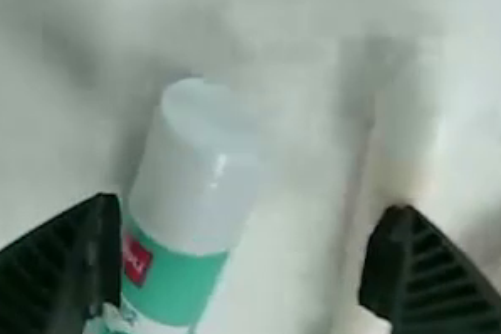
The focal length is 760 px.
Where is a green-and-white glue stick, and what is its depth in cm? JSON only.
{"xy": [189, 205], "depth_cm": 13.3}
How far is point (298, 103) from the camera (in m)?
0.14
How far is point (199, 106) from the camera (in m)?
0.14
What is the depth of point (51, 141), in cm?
15.2
